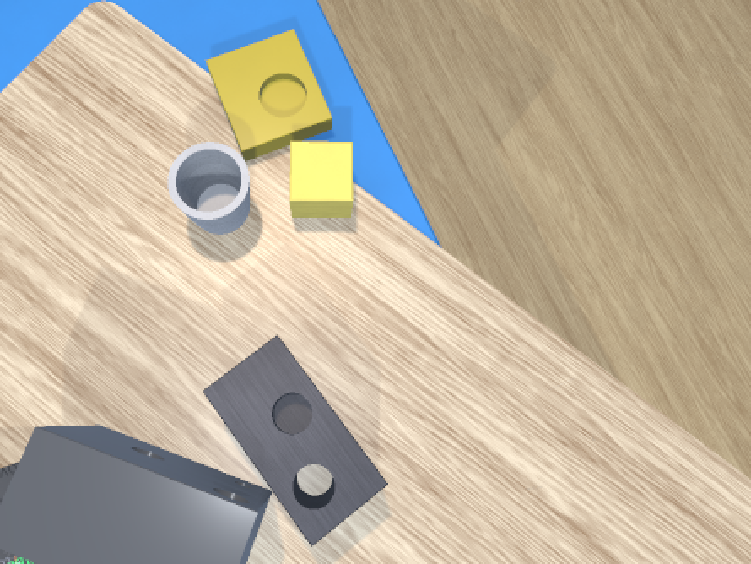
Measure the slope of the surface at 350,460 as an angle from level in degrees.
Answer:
~0°.
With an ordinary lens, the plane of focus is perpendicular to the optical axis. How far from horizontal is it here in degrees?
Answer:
~12°.
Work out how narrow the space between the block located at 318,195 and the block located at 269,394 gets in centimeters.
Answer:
~8.2 centimetres.
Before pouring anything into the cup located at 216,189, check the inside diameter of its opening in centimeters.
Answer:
~3.8 centimetres.
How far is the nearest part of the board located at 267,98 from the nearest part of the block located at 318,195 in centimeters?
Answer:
~1.2 centimetres.
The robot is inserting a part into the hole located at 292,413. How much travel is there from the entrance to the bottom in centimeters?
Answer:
~1.6 centimetres.
